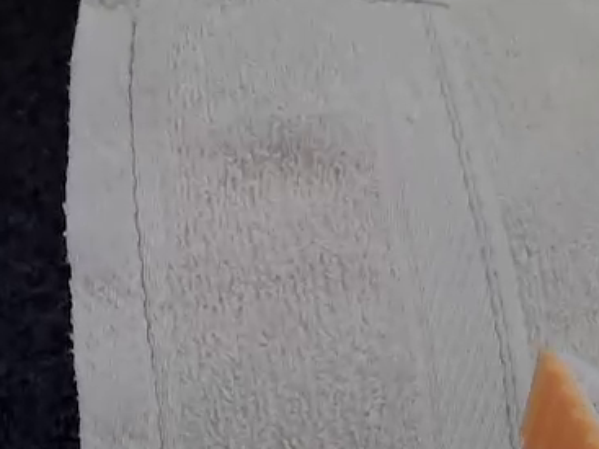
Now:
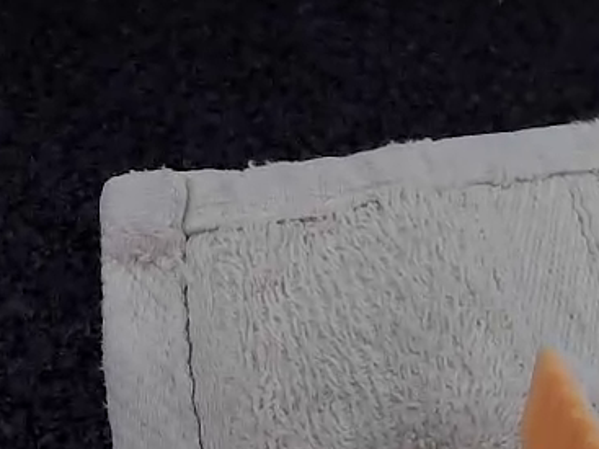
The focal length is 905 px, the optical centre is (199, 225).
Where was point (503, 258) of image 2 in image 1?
[363, 41]
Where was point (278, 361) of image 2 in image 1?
[191, 72]
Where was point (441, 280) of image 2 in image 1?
[314, 44]
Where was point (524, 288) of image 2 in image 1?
[377, 62]
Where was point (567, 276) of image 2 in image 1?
[411, 61]
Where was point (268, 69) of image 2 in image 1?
out of view
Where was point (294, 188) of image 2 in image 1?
out of view
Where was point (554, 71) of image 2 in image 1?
out of view
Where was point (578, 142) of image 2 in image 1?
out of view
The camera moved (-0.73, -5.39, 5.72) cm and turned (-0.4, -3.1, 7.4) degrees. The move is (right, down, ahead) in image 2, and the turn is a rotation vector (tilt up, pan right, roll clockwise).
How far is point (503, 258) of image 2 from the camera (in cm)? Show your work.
Same point in image 1: (363, 41)
Lens distortion: too large to triangulate
Depth by eye ≈ 14.0 cm
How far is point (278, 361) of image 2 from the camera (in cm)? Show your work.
Same point in image 1: (191, 72)
Lens distortion: small
With the camera's turn undone = (191, 72) rotated by (0.4, 3.1, -7.4) degrees = (220, 65)
Parallax in y = 65 − 361 = -296 px
Pixels from centre = 65 − 225 = -160 px
Depth = (focal length × move down − pixels from centre × move ahead) / parallax = (905 × (-5.39) − (-160) × 5.72) / (-296) = (-4877.95 − (-915.2)) / (-296) = -3962.75 / (-296) = 13.4 cm
